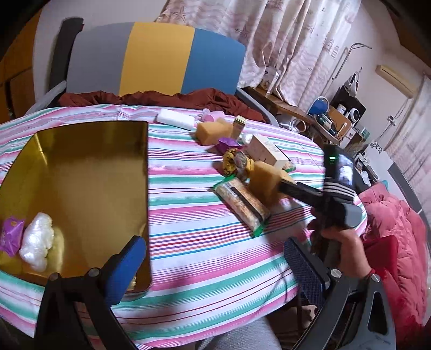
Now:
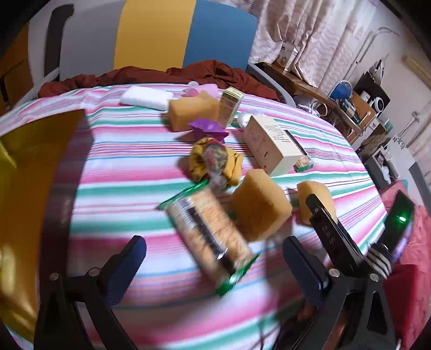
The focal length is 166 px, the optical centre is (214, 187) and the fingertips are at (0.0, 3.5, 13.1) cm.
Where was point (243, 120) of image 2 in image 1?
[246, 138]
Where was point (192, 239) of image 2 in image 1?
[236, 203]
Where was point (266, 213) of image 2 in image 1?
[274, 188]
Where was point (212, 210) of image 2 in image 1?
[243, 189]
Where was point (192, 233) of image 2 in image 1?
[236, 200]
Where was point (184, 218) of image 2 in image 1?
[229, 192]
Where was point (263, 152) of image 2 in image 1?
[262, 159]
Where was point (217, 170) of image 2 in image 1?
[242, 167]
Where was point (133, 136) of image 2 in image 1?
[175, 146]
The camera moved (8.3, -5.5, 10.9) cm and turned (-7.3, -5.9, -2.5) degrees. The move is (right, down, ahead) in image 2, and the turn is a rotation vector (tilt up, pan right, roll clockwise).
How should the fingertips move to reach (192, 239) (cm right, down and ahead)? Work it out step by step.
In image 1: (236, 203)
Lens distortion: small
Corrected for the turn = (236, 203) rotated by (7.3, 5.9, 2.5) degrees = (253, 183)
Parallax in x = 253 - 192 = 61 px
Pixels from centre = 253 - 214 = 39 px
Depth = (focal length × move right - pixels from centre × move ahead) / parallax = (166 × 8.3 - 39 × 10.9) / 61 = (1377.8 - 425.1) / 61 = 952.7 / 61 = 15.6 cm
Right of the camera ≈ -2.1 cm
Down from the camera ≈ 5.1 cm
From the fingertips = (right, down, depth) - fingertips = (-2.1, 5.1, 15.6) - (0.0, 3.5, 13.1) = (-2.1, 1.6, 2.5) cm
Between the fingers? no
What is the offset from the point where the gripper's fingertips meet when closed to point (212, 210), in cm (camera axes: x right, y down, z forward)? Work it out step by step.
In image 1: (243, 189)
Lens distortion: small
Corrected for the turn = (243, 189) rotated by (7.3, 5.9, 2.5) degrees = (262, 169)
Parallax in x = 262 - 212 = 50 px
Pixels from centre = 262 - 214 = 48 px
Depth = (focal length × move right - pixels from centre × move ahead) / parallax = (166 × 8.3 - 48 × 10.9) / 50 = (1377.8 - 523.2) / 50 = 854.6 / 50 = 17.1 cm
Right of the camera = (x - centre x) × depth / focal length = (212 - 214) × 17.1 / 166 = -0.2 cm
Down from the camera = (y - centre y) × depth / focal length = (210 - 187) × 17.1 / 166 = 2.4 cm
From the fingertips = (right, down, depth) - fingertips = (-0.2, 2.4, 17.1) - (0.0, 3.5, 13.1) = (-0.2, -1.1, 4.0) cm
Between the fingers? no
